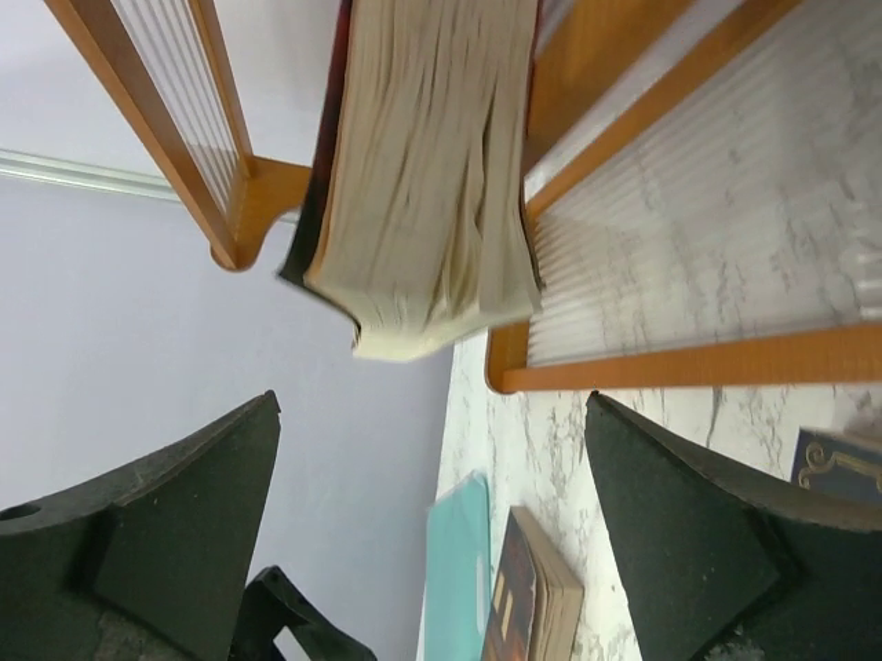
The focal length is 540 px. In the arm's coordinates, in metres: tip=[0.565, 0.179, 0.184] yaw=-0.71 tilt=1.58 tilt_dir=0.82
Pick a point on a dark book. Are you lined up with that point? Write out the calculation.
Dark book: pixel (837, 464)
Spot straight below the gripper: (849, 473)
Offset right in the image ≈ -0.003 m
Offset up in the image ≈ 0.004 m
Image right, in the arm's axes = (cos(yaw), sin(yaw)) = (cos(-0.71), sin(-0.71)) = (0.758, -0.652)
Image up, in the arm's axes = (-sin(yaw), cos(yaw)) = (0.652, 0.758)
Move = offset right × image right + offset up × image up = -0.003 × (0.758, -0.652) + 0.004 × (0.652, 0.758) = (0.000, 0.005) m
Target = tip + move = (0.565, 0.179) + (0.000, 0.005) = (0.565, 0.184) m
Length of the move = √(0.000² + 0.005²) = 0.005 m
Lined up (within 0.02 m)? 0.005 < 0.02, so yes
